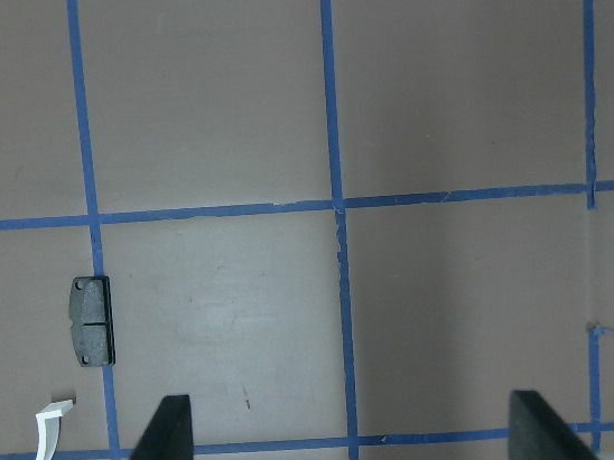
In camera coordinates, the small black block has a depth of twenty-one inches.
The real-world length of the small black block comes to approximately four inches.
